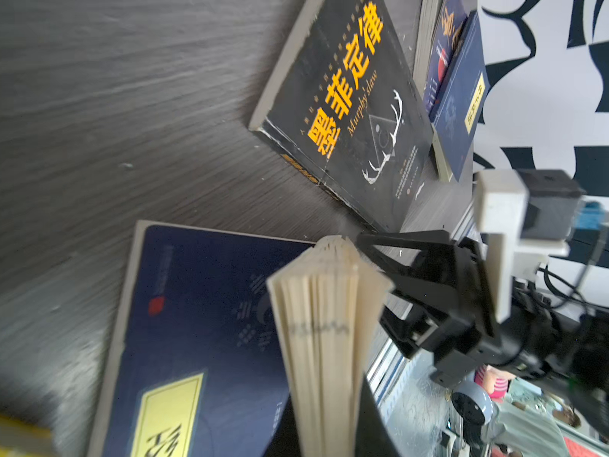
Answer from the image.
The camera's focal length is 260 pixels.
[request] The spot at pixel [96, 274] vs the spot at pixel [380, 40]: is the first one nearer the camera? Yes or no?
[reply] yes
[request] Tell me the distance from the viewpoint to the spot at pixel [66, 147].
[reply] I'd say 10.9cm.
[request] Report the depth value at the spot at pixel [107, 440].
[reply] Its depth is about 12.7cm.
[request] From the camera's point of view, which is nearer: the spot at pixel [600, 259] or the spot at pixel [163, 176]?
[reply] Looks like the spot at pixel [163, 176].
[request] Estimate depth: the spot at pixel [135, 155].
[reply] 12.4cm.
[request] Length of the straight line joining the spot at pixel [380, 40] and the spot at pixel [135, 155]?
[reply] roughly 19.9cm
